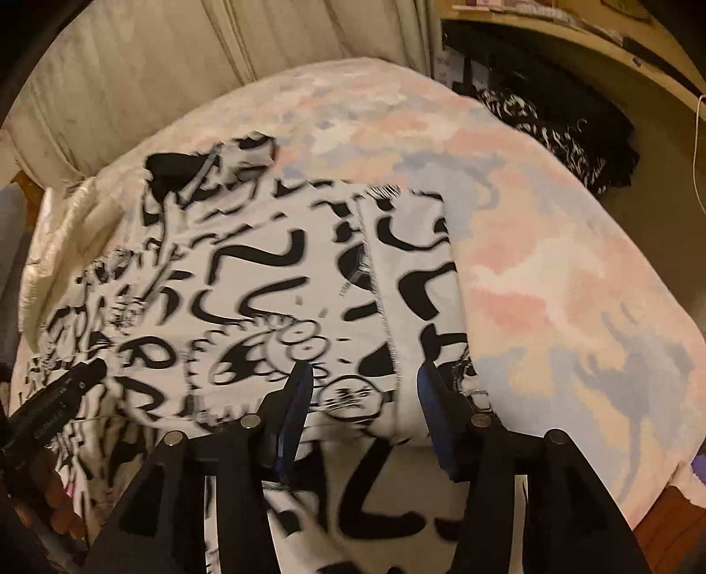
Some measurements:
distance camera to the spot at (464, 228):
25.8 centimetres
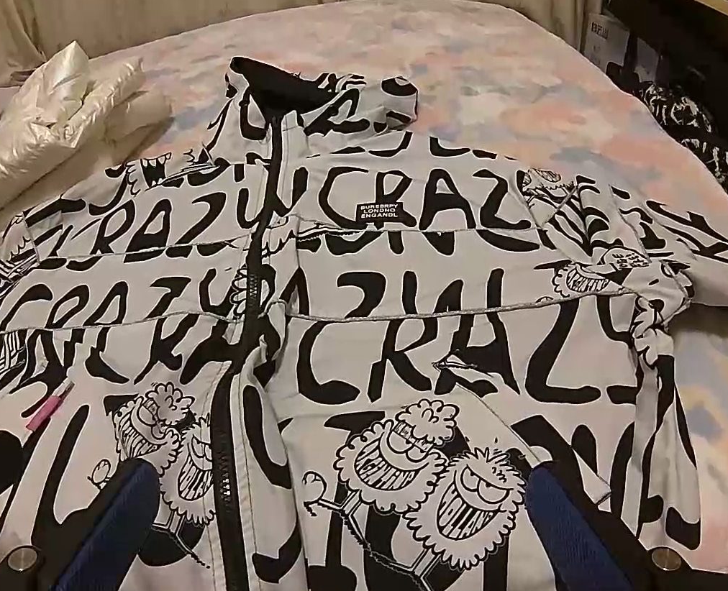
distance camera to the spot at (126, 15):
118.5 centimetres
